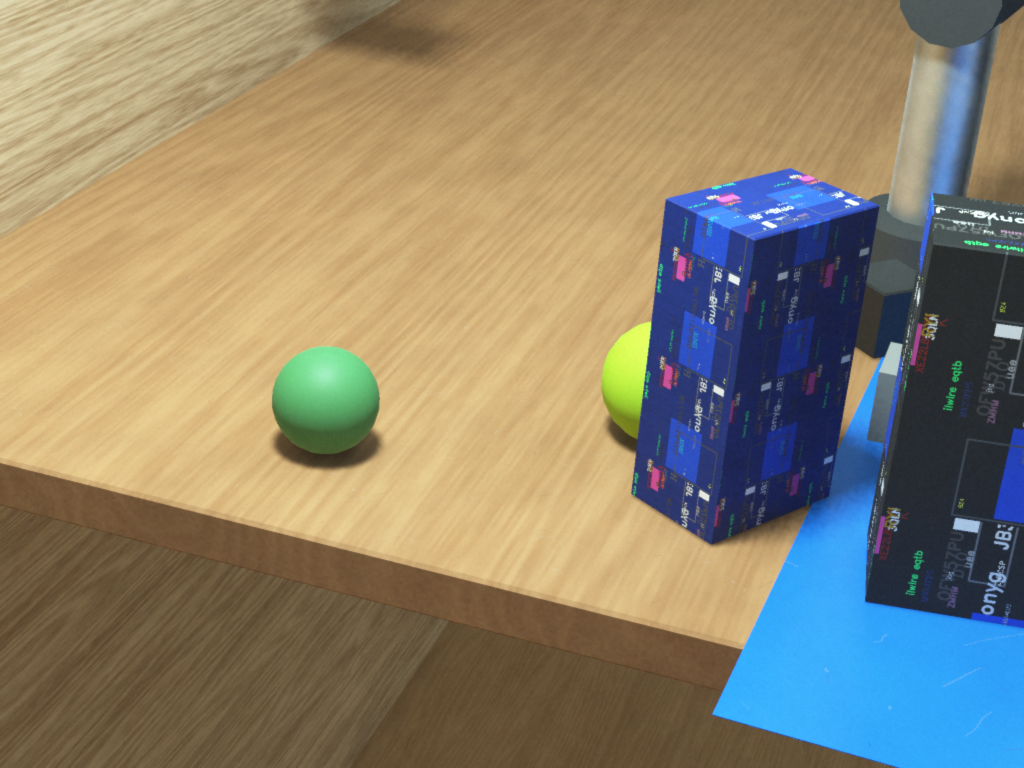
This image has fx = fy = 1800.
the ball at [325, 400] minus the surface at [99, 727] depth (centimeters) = -56.0
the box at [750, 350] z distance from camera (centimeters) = 87.2
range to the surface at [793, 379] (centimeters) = 90.4
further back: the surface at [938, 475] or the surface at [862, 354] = surface at [862, 354]
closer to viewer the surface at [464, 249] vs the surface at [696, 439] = surface at [696, 439]
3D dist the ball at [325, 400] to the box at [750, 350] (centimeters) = 22.4
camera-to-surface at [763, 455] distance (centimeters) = 91.4
